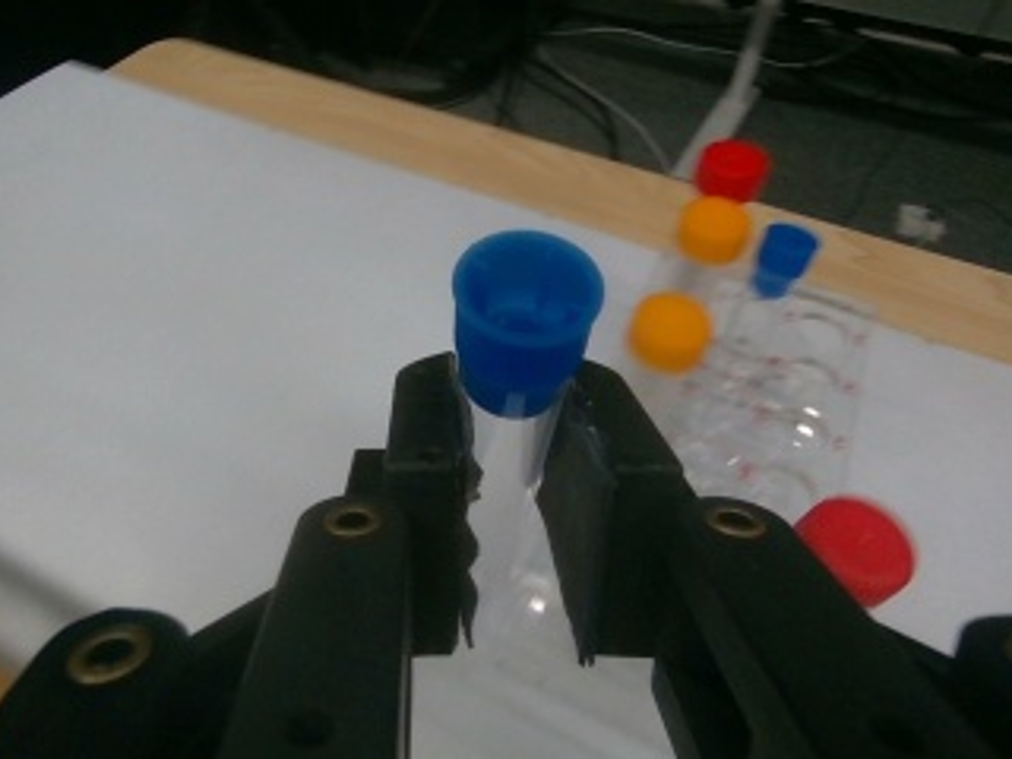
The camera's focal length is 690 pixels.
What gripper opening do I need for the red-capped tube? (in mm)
Approx. 20 millimeters
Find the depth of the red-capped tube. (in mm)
Approx. 210 millimeters
